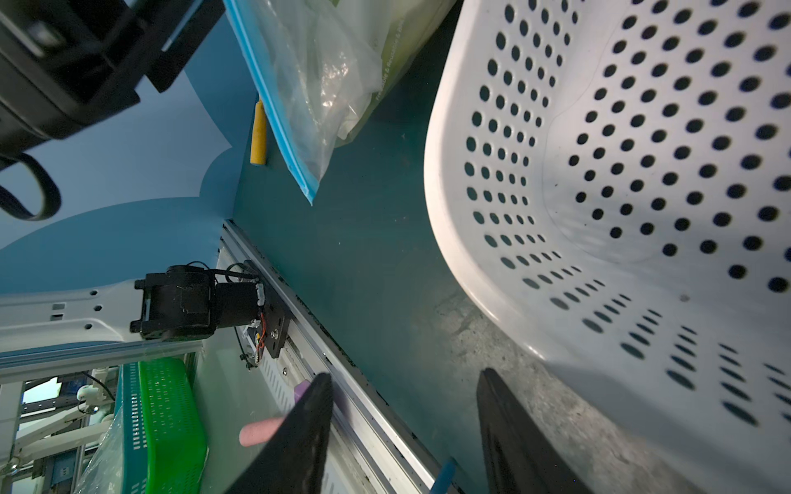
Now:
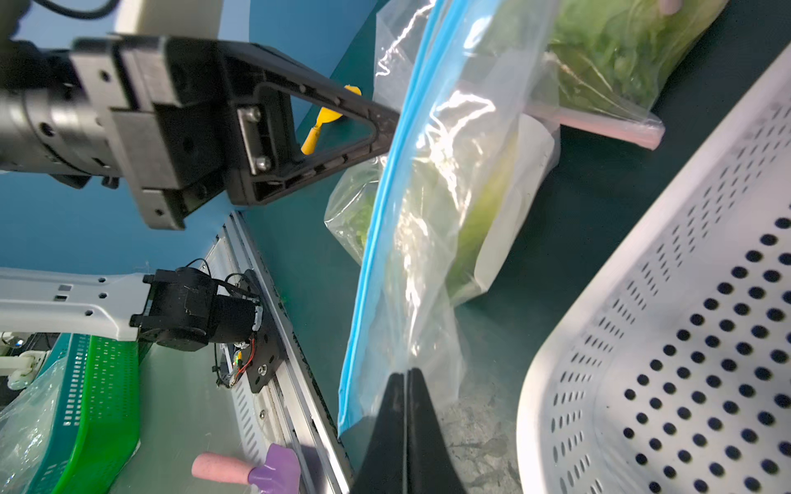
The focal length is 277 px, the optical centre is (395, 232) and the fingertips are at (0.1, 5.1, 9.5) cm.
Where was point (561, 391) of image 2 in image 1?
[482, 137]
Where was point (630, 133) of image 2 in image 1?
out of view
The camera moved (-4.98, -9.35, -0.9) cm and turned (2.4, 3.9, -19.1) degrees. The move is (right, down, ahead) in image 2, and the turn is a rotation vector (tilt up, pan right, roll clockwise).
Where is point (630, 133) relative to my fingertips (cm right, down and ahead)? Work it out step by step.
In image 1: out of view, so can't triangulate
Estimated depth ~ 18.9 cm
Right of the camera ~ 16.1 cm
Down from the camera ~ -6.3 cm
Offset = (right, down, depth) - fingertips = (16.1, -6.3, 18.9) - (0.1, 5.1, 9.5) = (16.0, -11.4, 9.4) cm
Between the fingers? no
